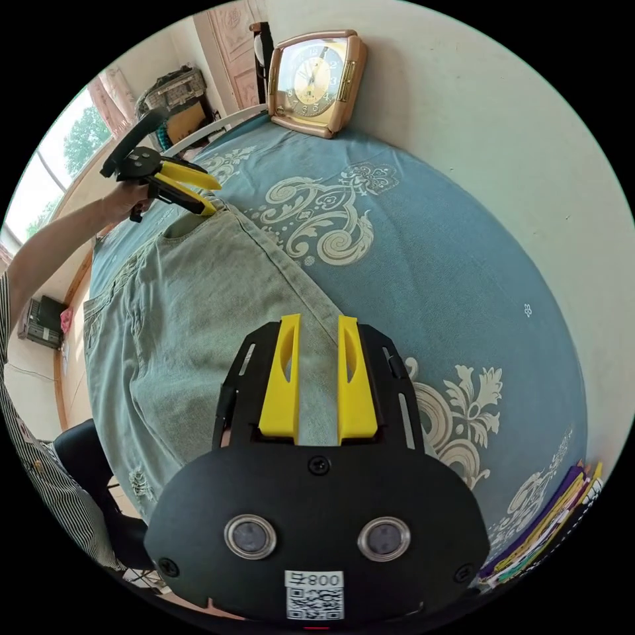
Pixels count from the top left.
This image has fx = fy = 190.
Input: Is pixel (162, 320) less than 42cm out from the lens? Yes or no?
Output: yes
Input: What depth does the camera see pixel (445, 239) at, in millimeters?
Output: It's 221mm away.
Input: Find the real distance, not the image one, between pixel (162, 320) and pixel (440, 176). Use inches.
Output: Just about 22.8in.
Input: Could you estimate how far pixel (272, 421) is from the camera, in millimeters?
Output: I'd estimate 61mm.
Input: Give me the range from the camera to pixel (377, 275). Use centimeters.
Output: The depth is 21.9cm.
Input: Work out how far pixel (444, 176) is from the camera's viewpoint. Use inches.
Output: Approximately 10.2in.
